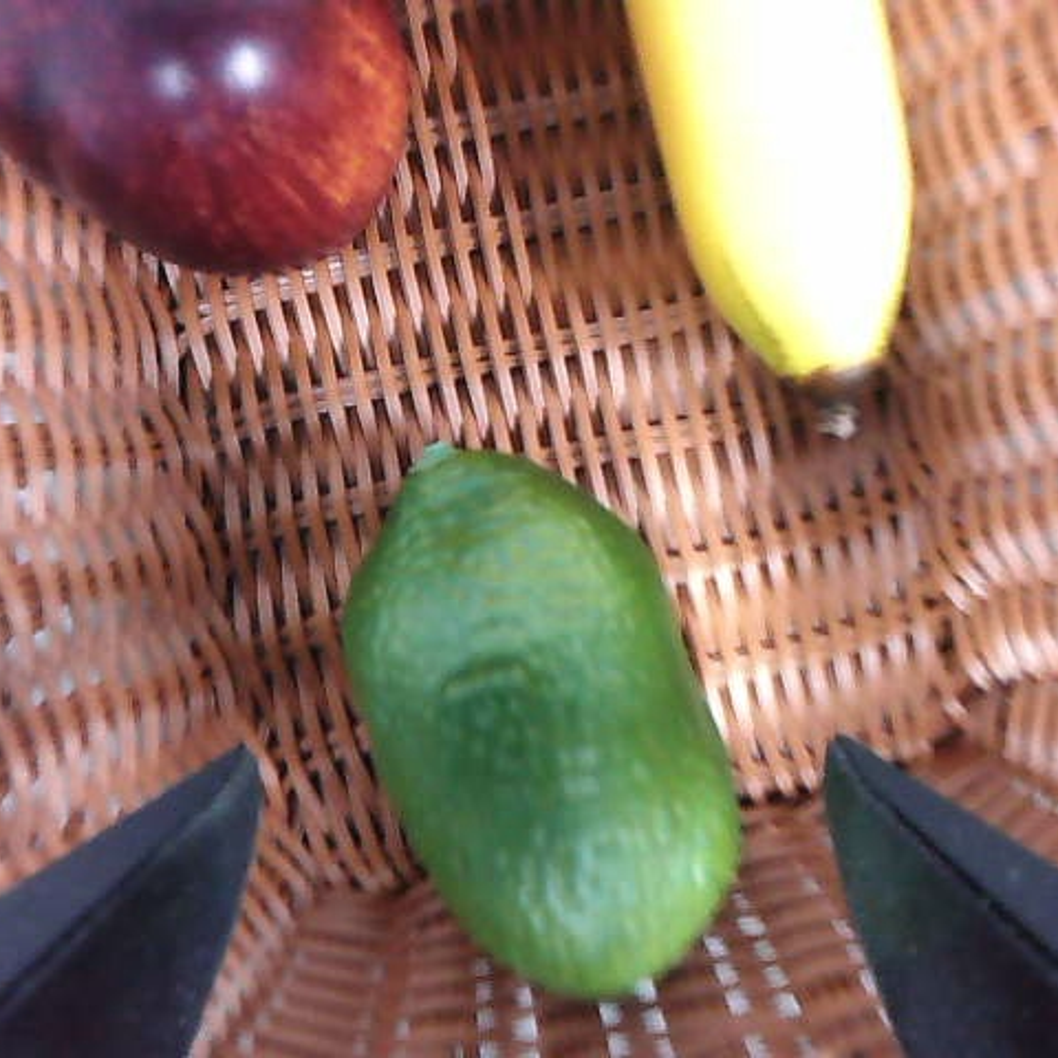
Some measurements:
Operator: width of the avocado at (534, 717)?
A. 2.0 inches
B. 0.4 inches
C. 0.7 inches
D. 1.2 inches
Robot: A.
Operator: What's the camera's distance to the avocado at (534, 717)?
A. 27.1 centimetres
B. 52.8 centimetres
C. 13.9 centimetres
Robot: C.
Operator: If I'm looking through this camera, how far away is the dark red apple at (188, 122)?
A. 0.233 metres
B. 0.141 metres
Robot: B.
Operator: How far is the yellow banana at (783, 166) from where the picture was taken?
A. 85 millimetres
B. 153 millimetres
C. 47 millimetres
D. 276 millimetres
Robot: B.
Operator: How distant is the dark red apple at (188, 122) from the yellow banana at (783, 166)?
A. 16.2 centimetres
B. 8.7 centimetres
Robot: B.
